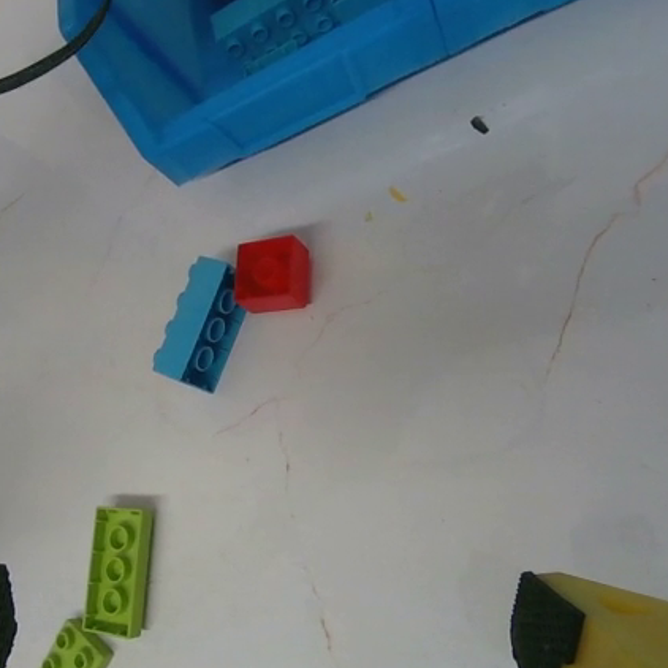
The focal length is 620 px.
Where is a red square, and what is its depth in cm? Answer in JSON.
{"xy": [273, 273], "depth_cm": 30.3}
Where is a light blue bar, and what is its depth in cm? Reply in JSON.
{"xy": [200, 323], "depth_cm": 30.6}
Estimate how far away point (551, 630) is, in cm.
8.3
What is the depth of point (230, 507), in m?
0.31
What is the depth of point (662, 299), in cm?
24.0
